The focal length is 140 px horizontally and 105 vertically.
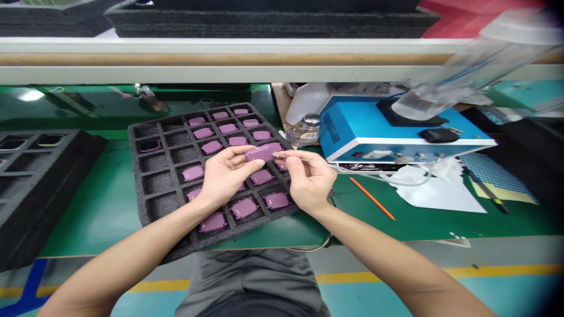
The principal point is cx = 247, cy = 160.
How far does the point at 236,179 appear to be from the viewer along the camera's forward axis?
209 mm

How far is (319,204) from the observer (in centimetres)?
21.9

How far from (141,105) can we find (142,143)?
4.249 ft

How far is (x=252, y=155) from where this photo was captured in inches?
9.18

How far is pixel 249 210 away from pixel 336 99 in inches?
14.39

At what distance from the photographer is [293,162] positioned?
216 mm

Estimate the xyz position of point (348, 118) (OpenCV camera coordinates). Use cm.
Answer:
(20.2, -11.3, 28.5)

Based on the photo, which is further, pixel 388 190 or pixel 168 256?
pixel 388 190

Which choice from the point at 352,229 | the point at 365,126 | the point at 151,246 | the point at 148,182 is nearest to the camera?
the point at 151,246

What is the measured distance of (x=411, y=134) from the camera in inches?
10.18

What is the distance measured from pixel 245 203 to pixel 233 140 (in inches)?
8.19

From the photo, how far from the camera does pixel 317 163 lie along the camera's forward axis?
21.3 centimetres

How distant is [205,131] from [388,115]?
0.41 m

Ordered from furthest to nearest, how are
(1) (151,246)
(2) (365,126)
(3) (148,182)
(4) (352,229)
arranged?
(3) (148,182)
(2) (365,126)
(4) (352,229)
(1) (151,246)

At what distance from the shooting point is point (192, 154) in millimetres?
363

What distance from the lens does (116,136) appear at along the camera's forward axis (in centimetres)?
42.1

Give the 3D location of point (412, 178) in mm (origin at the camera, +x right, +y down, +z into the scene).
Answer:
(380, 55, 328)

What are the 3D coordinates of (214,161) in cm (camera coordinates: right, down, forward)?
(-5.2, 0.2, 22.1)

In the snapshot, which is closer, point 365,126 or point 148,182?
point 365,126

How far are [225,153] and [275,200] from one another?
0.16 metres

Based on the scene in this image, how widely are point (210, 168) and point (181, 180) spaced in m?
0.14

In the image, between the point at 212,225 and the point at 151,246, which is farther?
the point at 212,225

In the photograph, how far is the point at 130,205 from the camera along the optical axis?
314 mm
